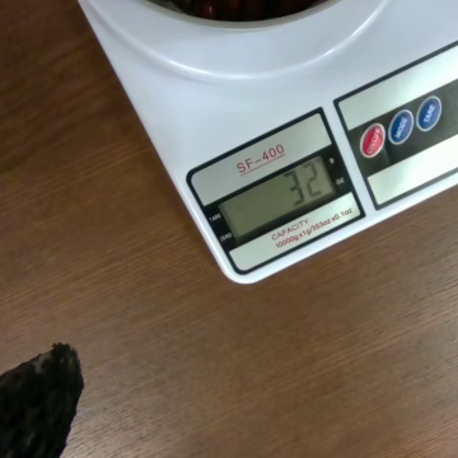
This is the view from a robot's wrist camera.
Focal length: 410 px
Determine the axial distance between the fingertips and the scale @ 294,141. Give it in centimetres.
11.2cm.
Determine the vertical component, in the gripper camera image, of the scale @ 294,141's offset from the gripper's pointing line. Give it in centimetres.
2.6cm up.
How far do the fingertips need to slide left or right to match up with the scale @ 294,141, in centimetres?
0.6cm right.
